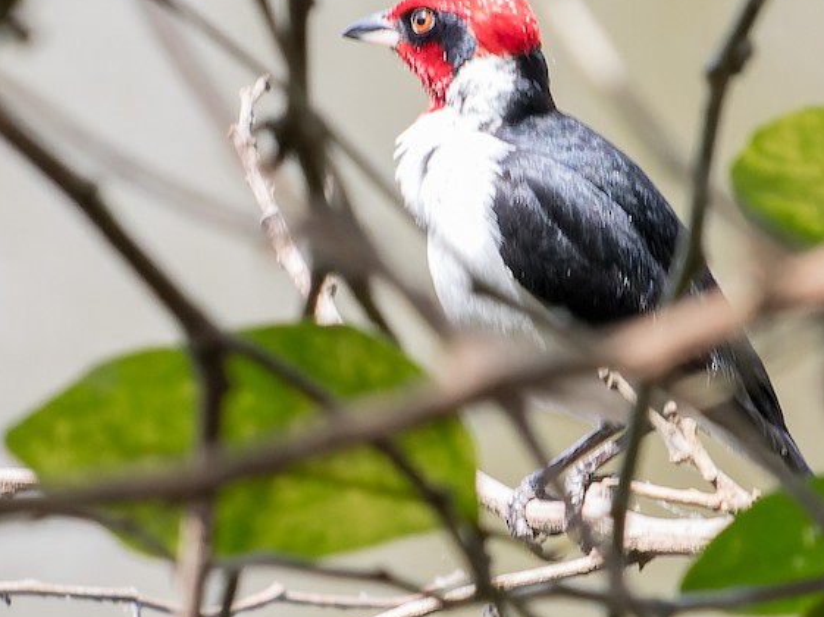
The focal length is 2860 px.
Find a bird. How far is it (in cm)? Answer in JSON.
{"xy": [544, 206], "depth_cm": 72.7}
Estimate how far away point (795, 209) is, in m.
0.385
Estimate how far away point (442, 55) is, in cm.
80.5
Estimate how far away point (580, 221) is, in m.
0.726
